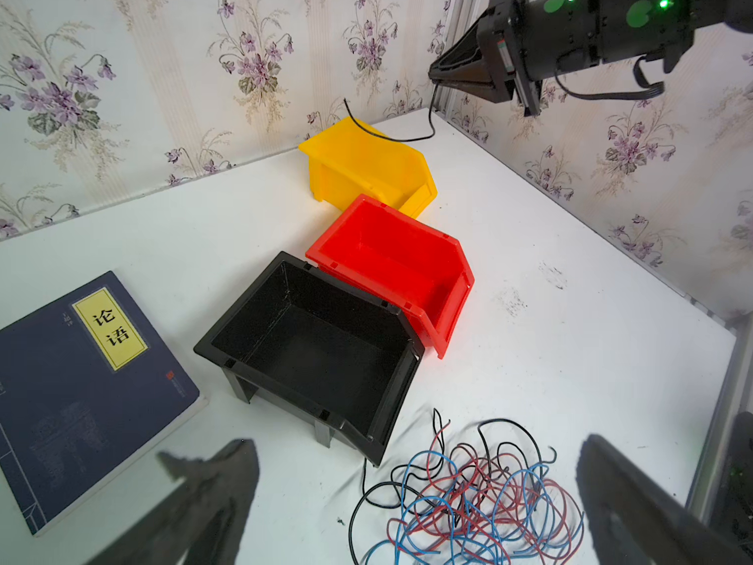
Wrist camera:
Prompt: To move the dark blue book off the picture by the shortest route, should it be slid left or right?
Response: left

Prompt: Which direction, right or left, do you sweep the dark blue book to get it farther from the gripper, as the camera sees it?
Response: left

